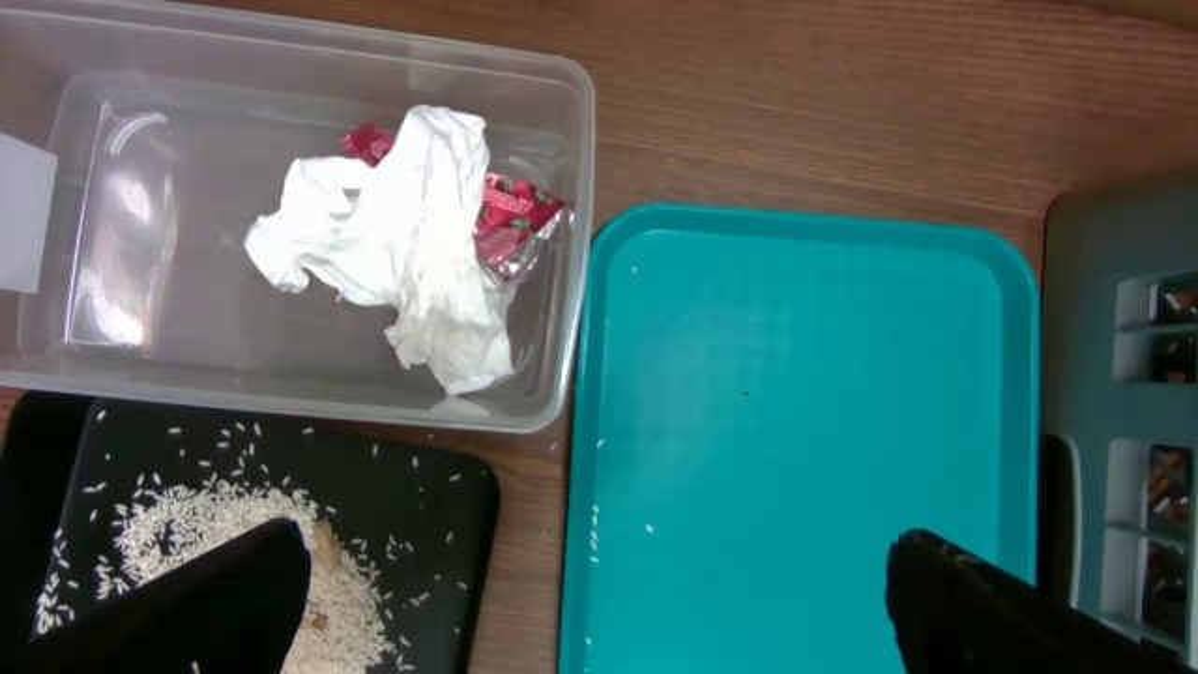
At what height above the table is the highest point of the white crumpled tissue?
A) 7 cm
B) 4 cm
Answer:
A
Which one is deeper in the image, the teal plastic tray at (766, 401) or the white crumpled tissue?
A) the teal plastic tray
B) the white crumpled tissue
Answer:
A
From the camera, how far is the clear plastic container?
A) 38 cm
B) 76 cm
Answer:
A
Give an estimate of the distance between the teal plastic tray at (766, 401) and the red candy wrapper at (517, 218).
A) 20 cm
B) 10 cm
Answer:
A
